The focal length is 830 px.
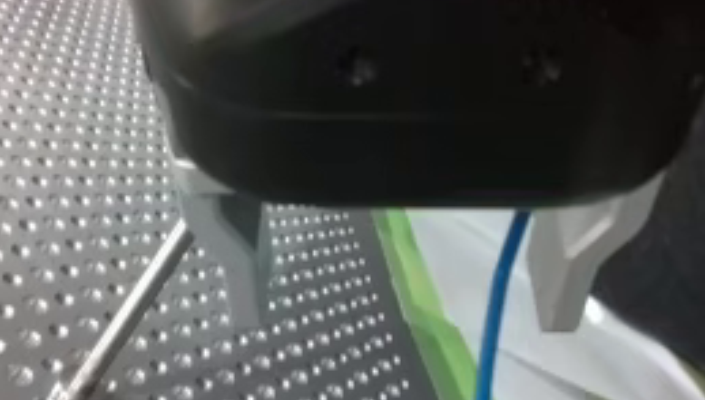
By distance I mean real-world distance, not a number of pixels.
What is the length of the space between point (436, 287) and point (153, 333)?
27.9 cm

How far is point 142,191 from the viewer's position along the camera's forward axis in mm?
431

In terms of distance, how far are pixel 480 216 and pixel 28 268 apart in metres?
0.577

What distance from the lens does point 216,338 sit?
35.7 cm

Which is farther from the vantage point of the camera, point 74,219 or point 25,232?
point 74,219

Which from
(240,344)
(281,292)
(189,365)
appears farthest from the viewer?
(281,292)

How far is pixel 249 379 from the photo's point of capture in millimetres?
346

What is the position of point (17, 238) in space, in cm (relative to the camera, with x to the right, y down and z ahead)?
(-13.5, 1.5, 33.3)

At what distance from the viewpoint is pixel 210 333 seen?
35.8cm

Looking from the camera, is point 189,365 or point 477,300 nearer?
point 189,365

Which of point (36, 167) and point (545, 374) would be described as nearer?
point (36, 167)

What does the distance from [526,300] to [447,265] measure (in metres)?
0.103

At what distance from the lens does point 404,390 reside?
419 mm

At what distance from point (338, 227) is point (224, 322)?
0.630 ft

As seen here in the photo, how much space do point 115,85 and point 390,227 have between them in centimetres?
22.1

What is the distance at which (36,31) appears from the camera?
523 mm

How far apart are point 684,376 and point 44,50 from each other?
0.646 metres

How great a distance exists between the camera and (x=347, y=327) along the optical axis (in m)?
0.442

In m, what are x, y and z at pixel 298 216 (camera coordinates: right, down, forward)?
(-0.035, 0.010, 0.527)

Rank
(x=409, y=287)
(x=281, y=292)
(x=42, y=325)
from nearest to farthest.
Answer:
(x=42, y=325) < (x=281, y=292) < (x=409, y=287)

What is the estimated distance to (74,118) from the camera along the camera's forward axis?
1.494 ft

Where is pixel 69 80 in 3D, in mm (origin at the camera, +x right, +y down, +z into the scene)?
(-166, -70, 492)

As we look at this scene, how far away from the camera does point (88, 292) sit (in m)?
0.333
